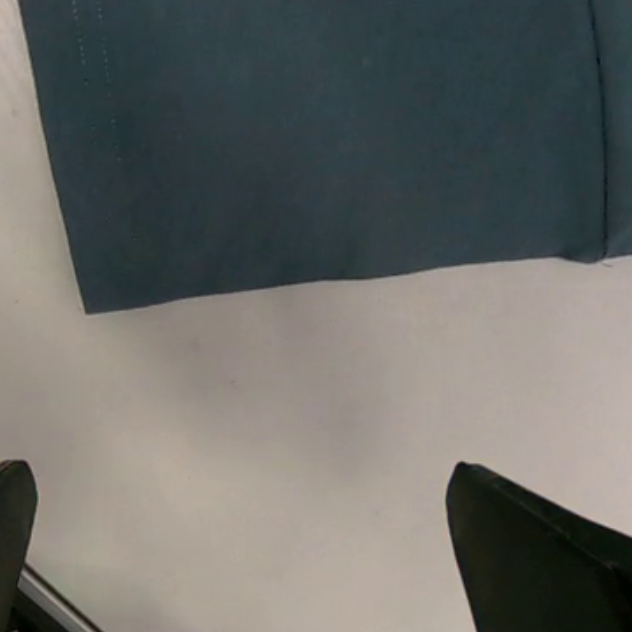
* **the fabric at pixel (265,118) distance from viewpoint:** 8 in.
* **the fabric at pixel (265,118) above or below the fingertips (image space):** Above.
